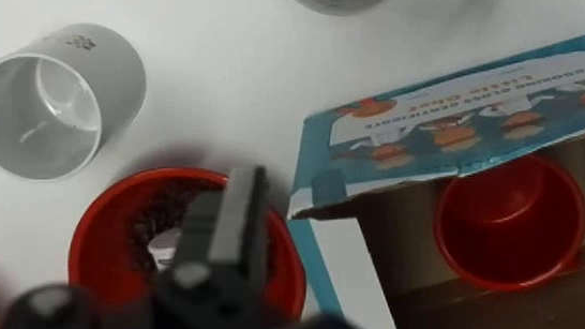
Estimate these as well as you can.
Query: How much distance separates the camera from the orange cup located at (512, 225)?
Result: 564 mm
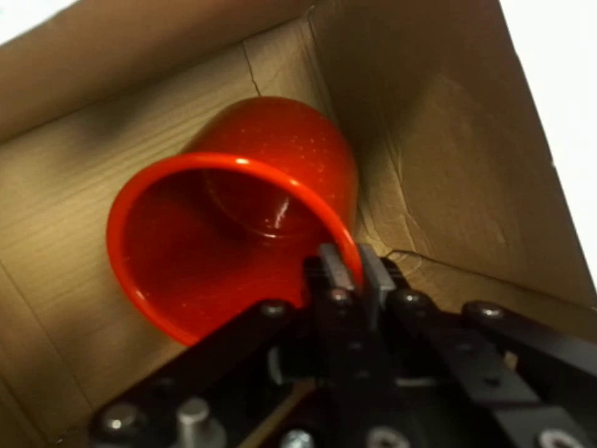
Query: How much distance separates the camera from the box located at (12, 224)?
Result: 221 mm
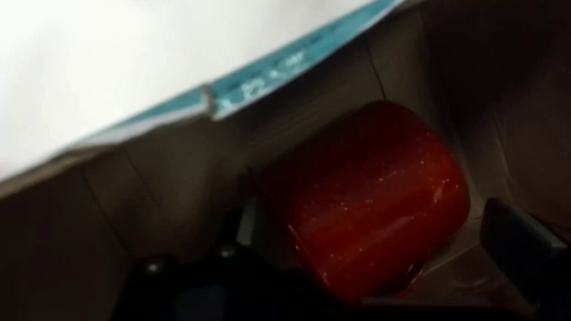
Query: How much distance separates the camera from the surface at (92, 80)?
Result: 244 mm
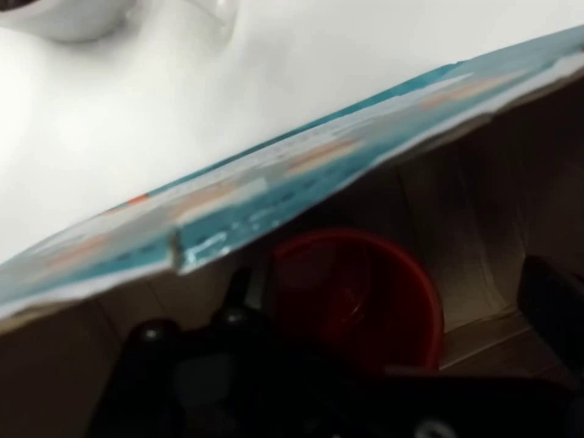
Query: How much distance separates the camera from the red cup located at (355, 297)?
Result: 267 mm
